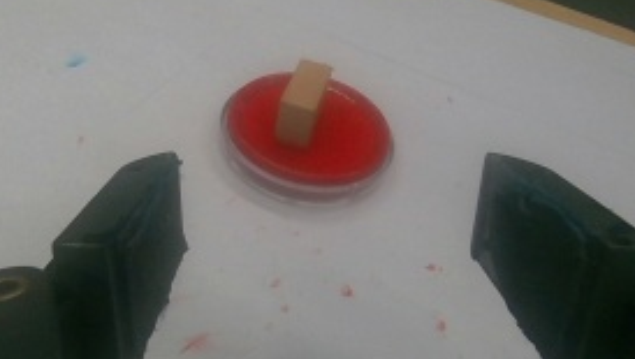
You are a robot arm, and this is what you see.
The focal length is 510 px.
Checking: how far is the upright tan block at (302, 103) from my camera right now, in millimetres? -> Approx. 202 millimetres.
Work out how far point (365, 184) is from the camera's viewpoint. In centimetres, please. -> Approx. 21.9 centimetres.
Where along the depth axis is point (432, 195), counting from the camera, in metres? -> Approx. 0.238 metres.
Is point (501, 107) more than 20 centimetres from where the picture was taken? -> Yes.
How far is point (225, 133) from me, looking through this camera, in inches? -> Approx. 8.7 inches.
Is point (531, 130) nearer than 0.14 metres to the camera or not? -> No.
